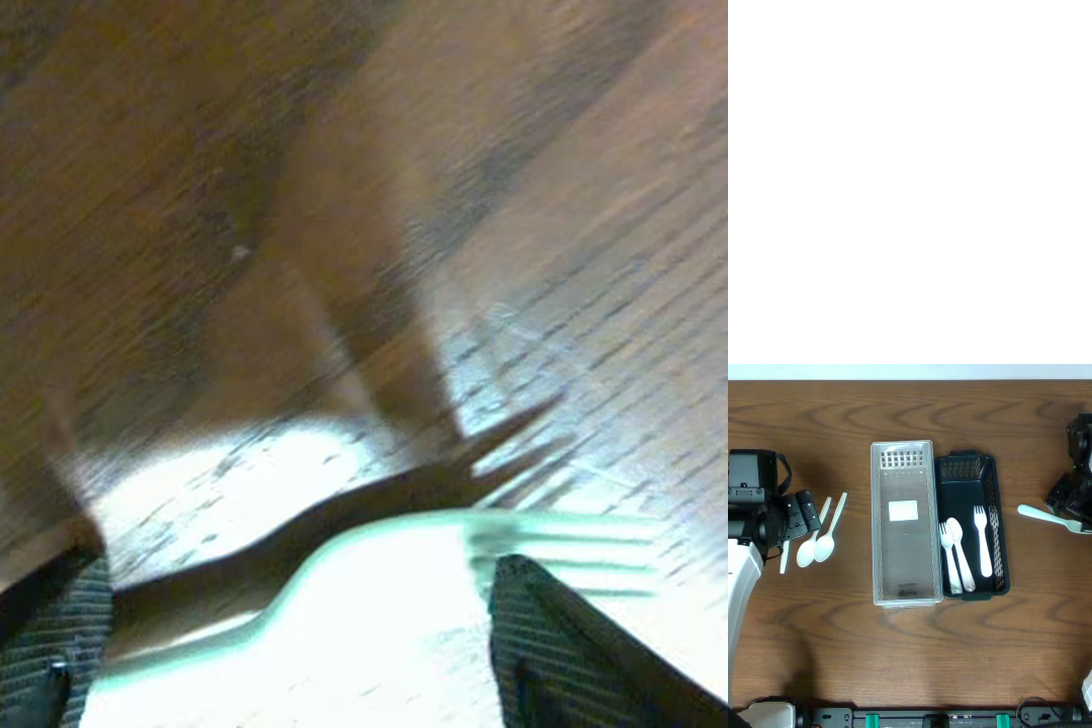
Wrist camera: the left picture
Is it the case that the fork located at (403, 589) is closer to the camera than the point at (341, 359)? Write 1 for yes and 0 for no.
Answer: 0
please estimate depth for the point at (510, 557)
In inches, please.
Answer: approx. 3.9 inches
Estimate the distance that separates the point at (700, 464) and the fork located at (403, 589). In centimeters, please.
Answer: approx. 5.1 centimeters
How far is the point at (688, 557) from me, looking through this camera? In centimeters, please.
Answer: approx. 11.9 centimeters
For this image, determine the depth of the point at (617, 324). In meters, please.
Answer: approx. 0.093 meters
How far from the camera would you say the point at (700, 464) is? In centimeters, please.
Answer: approx. 10.9 centimeters
